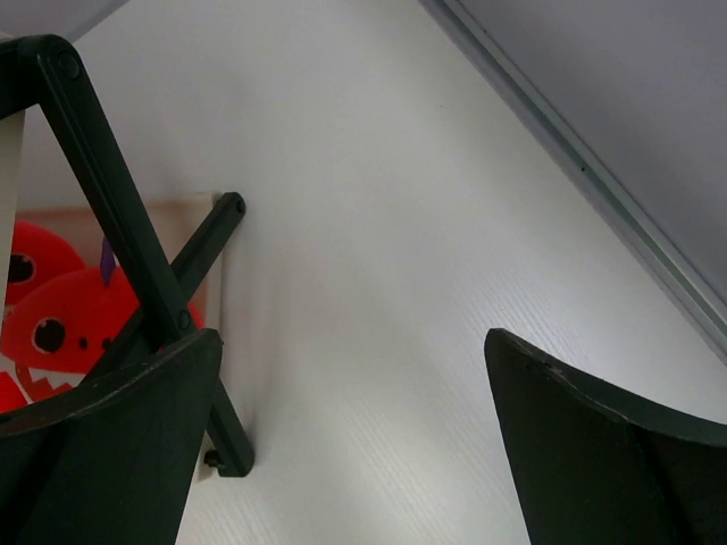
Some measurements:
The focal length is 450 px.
Let me know the depth of the spot at pixel (49, 89).
[A] 10.5 in
[B] 14.7 in
[C] 7.5 in
Answer:
C
Looking at this photo, what's the depth of the spot at pixel (441, 405)?
[A] 117.0 in
[B] 57.4 in
[C] 13.8 in
[D] 28.2 in
Answer:
C
For this image, determine the depth of the spot at pixel (651, 56).
[A] 10.7 in
[B] 7.5 in
Answer:
A
From the camera, how far is the spot at pixel (713, 327)?
[A] 13.0 in
[B] 20.5 in
Answer:
A
Quick one: depth of the spot at pixel (416, 376)?
[A] 26.9 in
[B] 7.4 in
[C] 14.1 in
[D] 51.5 in
Answer:
C
5 in — is the spot at pixel (726, 216) closer than that to the camera?
[A] No
[B] Yes
Answer:
A
Give me the range from the camera to the spot at pixel (657, 153).
[A] 12.7 in
[B] 1.7 in
[C] 6.5 in
[D] 3.3 in
Answer:
A
